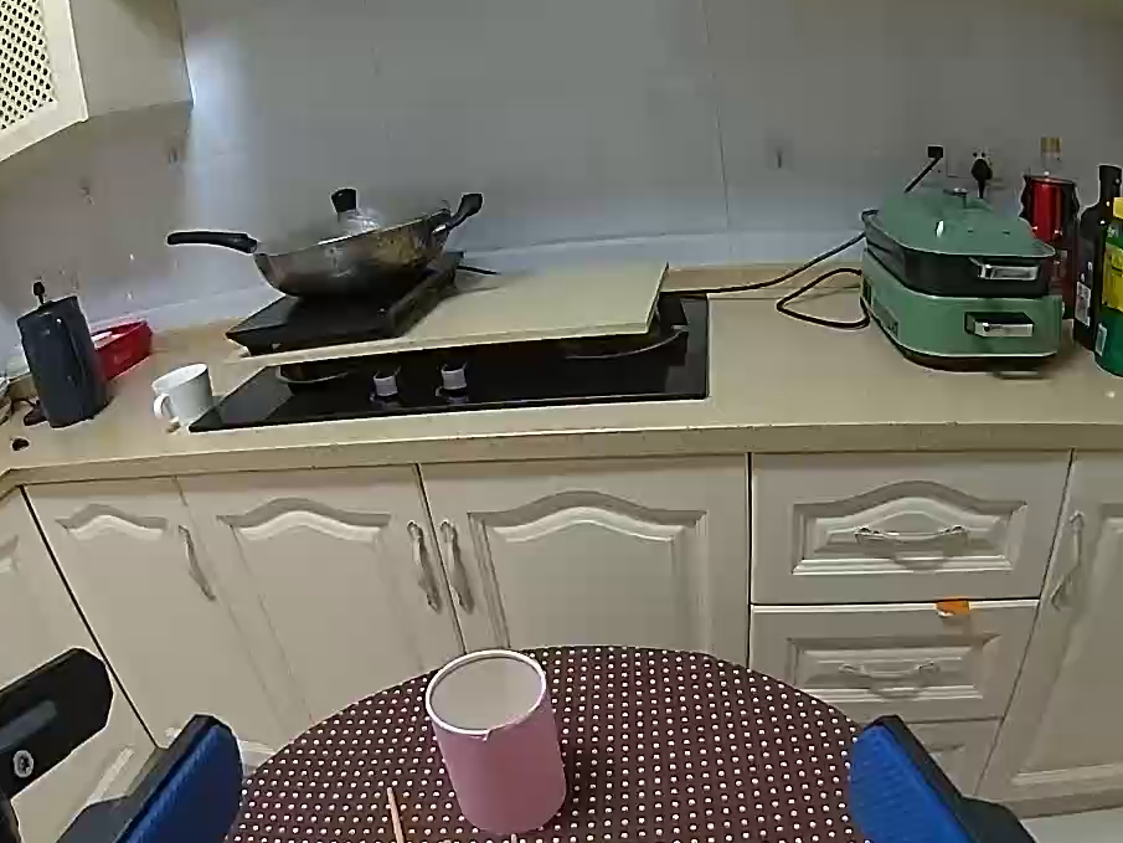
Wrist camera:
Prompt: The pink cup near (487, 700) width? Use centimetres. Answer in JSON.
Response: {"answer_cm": 7.5}

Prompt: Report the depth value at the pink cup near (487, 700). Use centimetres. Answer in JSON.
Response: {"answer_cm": 52.0}

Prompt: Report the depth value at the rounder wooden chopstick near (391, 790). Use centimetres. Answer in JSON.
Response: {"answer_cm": 55.2}

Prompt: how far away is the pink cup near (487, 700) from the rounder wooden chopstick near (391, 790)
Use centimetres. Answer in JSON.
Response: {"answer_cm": 11.7}

